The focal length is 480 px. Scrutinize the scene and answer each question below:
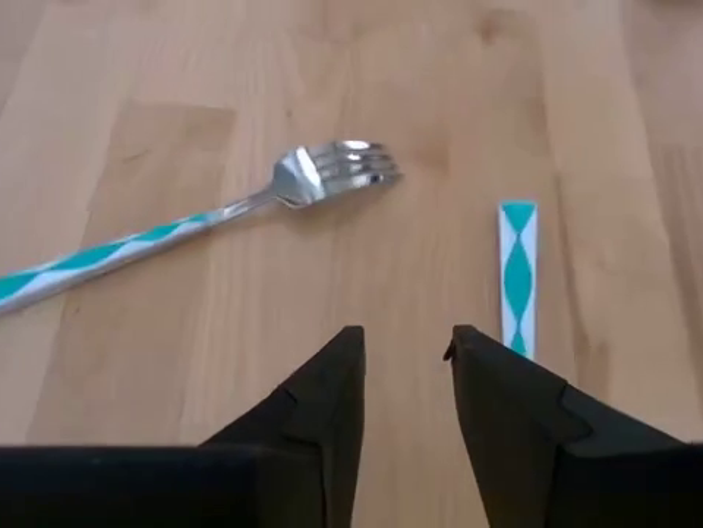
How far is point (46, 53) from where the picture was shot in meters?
0.213

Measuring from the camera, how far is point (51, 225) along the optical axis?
0.182 m

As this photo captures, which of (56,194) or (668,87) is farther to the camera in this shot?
(668,87)

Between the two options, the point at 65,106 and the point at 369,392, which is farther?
the point at 65,106

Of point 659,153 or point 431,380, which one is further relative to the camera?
point 659,153

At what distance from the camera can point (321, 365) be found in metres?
0.083

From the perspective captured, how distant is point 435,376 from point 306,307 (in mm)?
53

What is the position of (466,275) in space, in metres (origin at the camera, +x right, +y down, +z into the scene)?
(0.045, 0.004, 0.185)

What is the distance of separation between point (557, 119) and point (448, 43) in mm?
64

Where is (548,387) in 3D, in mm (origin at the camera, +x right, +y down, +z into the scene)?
(31, 20, 73)

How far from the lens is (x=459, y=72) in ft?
0.735

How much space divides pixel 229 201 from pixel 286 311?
5.1cm

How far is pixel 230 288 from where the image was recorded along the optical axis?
17.7cm

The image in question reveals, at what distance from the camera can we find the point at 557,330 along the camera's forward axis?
178 millimetres

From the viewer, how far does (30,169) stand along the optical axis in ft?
0.625

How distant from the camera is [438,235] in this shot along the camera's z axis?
19.0cm

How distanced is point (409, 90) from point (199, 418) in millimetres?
163

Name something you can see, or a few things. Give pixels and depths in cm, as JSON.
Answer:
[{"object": "fork", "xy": [160, 233], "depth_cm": 17.8}]
